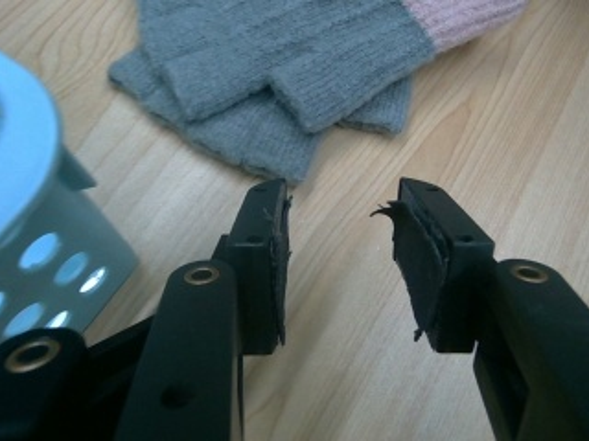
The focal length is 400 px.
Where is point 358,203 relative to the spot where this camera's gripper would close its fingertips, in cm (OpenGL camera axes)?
(0.9, 0.9, -4.4)

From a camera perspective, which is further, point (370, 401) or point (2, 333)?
point (370, 401)

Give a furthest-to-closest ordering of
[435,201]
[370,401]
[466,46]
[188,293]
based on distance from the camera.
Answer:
[466,46]
[370,401]
[435,201]
[188,293]

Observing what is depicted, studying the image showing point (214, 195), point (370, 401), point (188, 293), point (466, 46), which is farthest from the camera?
point (466, 46)

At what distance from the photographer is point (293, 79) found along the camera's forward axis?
15.4 centimetres

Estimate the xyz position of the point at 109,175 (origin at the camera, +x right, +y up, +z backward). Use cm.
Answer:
(-6.9, 1.7, -15.3)

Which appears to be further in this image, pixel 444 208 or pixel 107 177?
pixel 107 177

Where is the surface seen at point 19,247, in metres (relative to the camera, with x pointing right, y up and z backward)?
(-0.054, -0.005, -0.081)

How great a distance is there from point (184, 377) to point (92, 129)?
13.8 centimetres

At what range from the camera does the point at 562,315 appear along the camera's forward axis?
0.062 m

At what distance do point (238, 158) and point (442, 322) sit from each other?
0.099m

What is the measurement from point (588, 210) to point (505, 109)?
56 millimetres

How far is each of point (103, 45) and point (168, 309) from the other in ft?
0.511

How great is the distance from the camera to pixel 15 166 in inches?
2.49

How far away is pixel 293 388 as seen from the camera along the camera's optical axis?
129mm

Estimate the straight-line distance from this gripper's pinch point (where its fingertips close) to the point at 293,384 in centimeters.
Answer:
5.7

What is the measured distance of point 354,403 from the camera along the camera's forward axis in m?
0.129

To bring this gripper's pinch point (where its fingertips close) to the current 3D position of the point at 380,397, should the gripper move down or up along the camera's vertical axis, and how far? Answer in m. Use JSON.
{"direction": "down", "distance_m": 0.056}

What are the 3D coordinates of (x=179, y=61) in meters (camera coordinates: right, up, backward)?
(-0.044, 0.062, -0.157)

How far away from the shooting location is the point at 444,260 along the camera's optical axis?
7.8 cm

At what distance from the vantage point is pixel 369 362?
0.134 meters

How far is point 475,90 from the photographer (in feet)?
0.588

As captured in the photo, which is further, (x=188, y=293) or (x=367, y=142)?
(x=367, y=142)

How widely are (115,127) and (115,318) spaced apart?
0.246 ft

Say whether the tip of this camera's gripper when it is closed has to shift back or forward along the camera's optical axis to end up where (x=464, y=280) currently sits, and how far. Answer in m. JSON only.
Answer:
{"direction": "back", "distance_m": 0.034}

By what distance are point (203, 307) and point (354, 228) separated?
3.72 inches

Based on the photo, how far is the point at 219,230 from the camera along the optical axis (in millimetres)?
148
